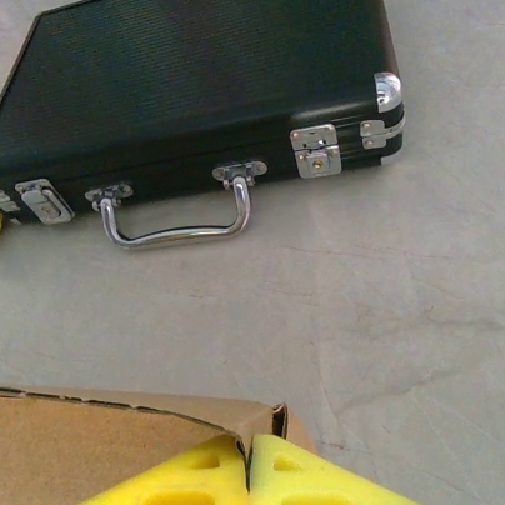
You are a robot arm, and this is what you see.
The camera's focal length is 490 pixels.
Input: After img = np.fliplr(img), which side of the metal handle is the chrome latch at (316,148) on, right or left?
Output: left
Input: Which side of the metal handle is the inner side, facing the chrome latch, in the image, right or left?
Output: right
